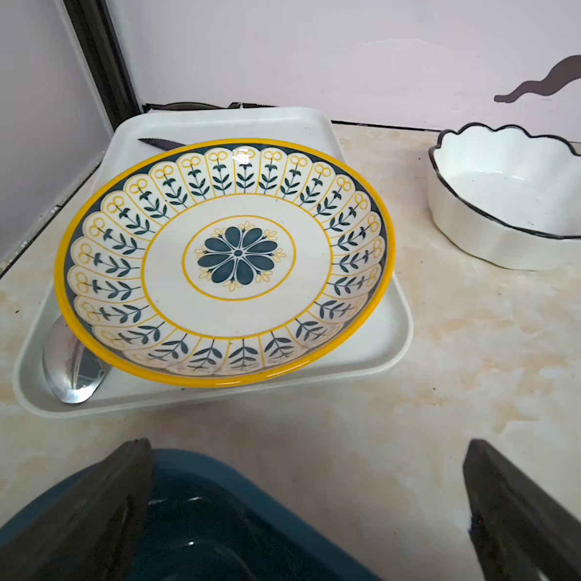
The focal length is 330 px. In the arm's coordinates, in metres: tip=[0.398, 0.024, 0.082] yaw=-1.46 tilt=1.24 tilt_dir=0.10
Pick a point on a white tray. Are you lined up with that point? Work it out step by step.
White tray: pixel (373, 348)
Where the gripper would land if lowered vertically: (295, 514)
Offset right in the picture ~ 0.044 m
Offset up in the picture ~ 0.073 m
Picture right, in the arm's axes = (cos(yaw), sin(yaw)) = (cos(-1.46), sin(-1.46)) = (0.111, -0.994)
Picture up, in the arm's axes = (-sin(yaw), cos(yaw)) = (0.994, 0.111)
Move = offset right * picture right + offset up * picture up = 0.044 * (0.111, -0.994) + 0.073 * (0.994, 0.111) = (0.077, -0.036) m
Goal = tip + move = (0.398, 0.024) + (0.077, -0.036) = (0.475, -0.012) m
Distance to move = sqrt(0.077**2 + (-0.036)**2) = 0.085 m
Lined up (within 0.02 m)? 0.085 >= 0.02, so no
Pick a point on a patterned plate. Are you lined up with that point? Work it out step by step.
Patterned plate: pixel (226, 258)
Where the gripper would land if lowered vertically: (295, 514)
Offset right in the picture ~ -0.047 m
Offset up in the picture ~ 0.135 m
Picture right, in the arm's axes = (cos(yaw), sin(yaw)) = (cos(-1.46), sin(-1.46)) = (0.111, -0.994)
Picture up, in the arm's axes = (-sin(yaw), cos(yaw)) = (0.994, 0.111)
Move = offset right * picture right + offset up * picture up = -0.047 * (0.111, -0.994) + 0.135 * (0.994, 0.111) = (0.129, 0.062) m
Goal = tip + move = (0.398, 0.024) + (0.129, 0.062) = (0.527, 0.086) m
Distance to move = sqrt(0.129**2 + 0.062**2) = 0.143 m
Lined up (within 0.02 m)? 0.143 >= 0.02, so no
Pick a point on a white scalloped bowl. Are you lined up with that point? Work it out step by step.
White scalloped bowl: pixel (528, 203)
Where the gripper would land if lowered vertically: (295, 514)
Offset right in the picture ~ 0.198 m
Offset up in the picture ~ 0.207 m
Picture right, in the arm's axes = (cos(yaw), sin(yaw)) = (cos(-1.46), sin(-1.46)) = (0.111, -0.994)
Picture up, in the arm's axes = (-sin(yaw), cos(yaw)) = (0.994, 0.111)
Move = offset right * picture right + offset up * picture up = 0.198 * (0.111, -0.994) + 0.207 * (0.994, 0.111) = (0.228, -0.174) m
Goal = tip + move = (0.398, 0.024) + (0.228, -0.174) = (0.626, -0.150) m
Distance to move = sqrt(0.228**2 + (-0.174)**2) = 0.287 m
Lined up (within 0.02 m)? 0.287 >= 0.02, so no
